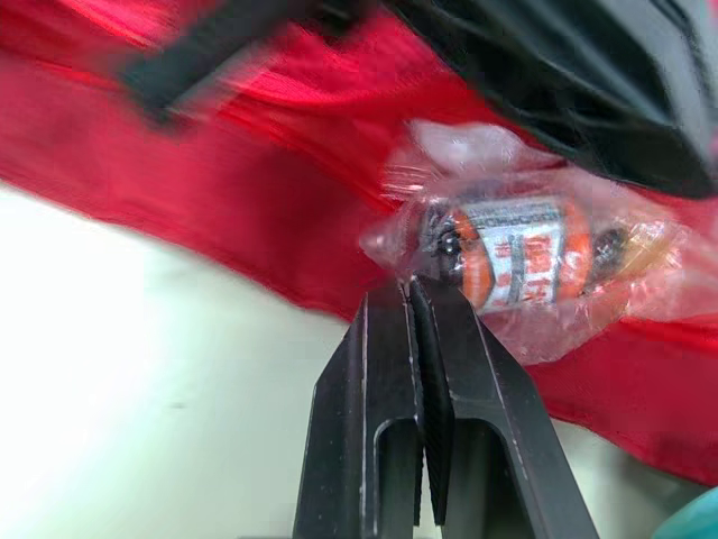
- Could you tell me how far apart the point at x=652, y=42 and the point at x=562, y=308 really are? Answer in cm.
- Approx. 5.9 centimetres.
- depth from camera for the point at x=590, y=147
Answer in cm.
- Approx. 7.6 centimetres.
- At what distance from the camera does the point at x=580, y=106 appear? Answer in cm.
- Approx. 7.0 centimetres.
